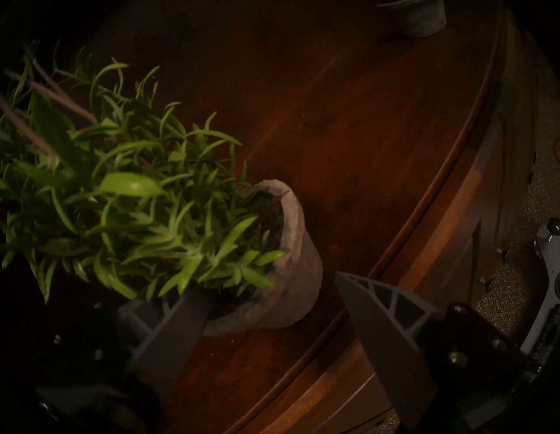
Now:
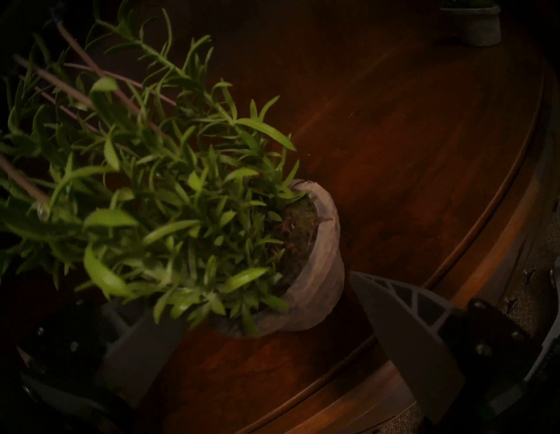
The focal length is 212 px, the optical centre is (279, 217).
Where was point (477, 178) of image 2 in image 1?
[408, 178]
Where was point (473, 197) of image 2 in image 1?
[403, 197]
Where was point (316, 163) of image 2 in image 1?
[271, 177]
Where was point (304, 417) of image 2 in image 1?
[271, 419]
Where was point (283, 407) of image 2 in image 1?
[251, 411]
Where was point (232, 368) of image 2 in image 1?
[208, 381]
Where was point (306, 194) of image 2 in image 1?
moved
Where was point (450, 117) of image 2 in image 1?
[386, 119]
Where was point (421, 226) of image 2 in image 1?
[357, 230]
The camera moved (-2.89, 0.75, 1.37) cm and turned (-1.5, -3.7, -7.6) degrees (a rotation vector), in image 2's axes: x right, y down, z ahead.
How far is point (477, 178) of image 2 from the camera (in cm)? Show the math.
Match in image 1: (408, 178)
Lens distortion: too large to triangulate
Depth ≈ 11.8 cm
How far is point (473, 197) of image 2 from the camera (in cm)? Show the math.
Match in image 1: (403, 197)
Lens distortion: too large to triangulate
Depth ≈ 11.5 cm
